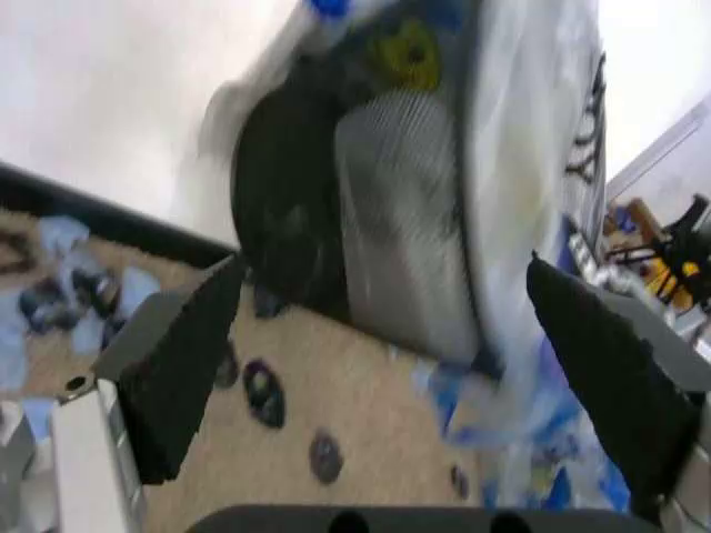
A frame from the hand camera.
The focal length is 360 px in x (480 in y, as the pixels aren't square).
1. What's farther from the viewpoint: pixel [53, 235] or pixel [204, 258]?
Pixel [204, 258]
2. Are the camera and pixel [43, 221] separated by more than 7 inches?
Yep
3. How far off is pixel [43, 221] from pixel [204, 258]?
7 inches
